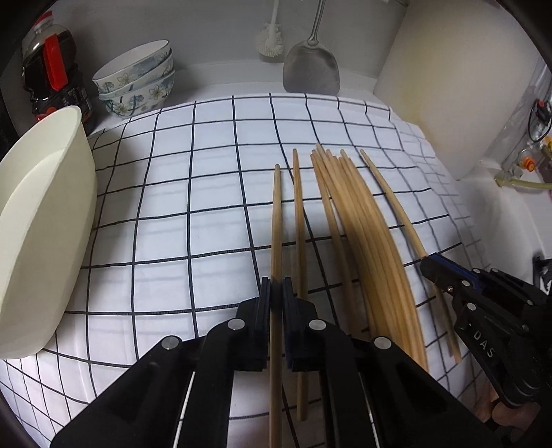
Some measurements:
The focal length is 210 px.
Seen from the camera, the checked cloth @ (166, 214) lies at a depth of 6.2 inches.
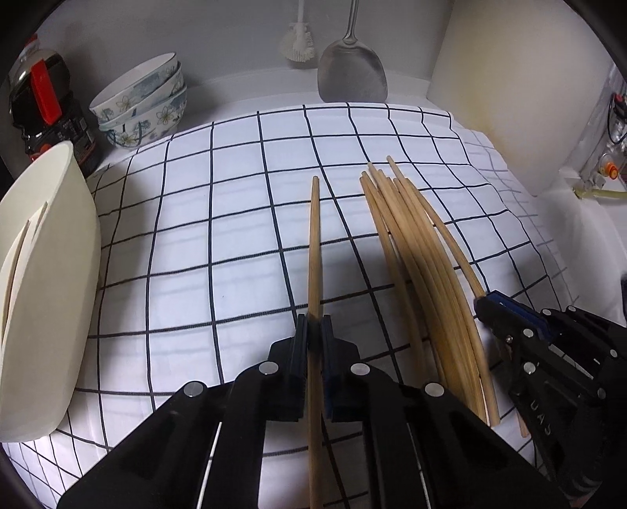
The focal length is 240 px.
Seen from the camera, pixel (146, 352) lies at a depth of 4.4 inches.
